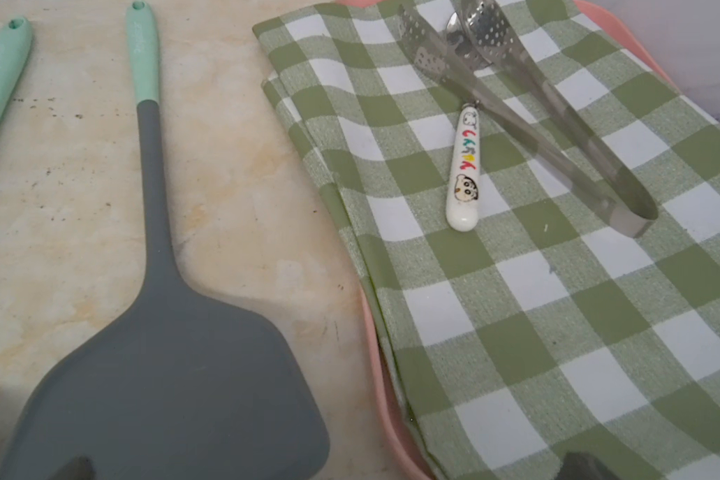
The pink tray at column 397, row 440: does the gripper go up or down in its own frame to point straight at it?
down
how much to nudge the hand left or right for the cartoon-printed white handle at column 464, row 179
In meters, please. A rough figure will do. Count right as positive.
0.06
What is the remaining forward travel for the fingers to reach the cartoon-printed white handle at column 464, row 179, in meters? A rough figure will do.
0.14
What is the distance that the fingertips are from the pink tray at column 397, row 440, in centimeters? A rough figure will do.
7
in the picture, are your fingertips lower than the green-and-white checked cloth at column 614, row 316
yes
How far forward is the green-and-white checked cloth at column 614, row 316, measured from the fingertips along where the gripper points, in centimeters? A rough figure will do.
9
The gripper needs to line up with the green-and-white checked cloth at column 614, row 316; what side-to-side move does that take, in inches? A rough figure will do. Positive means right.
5
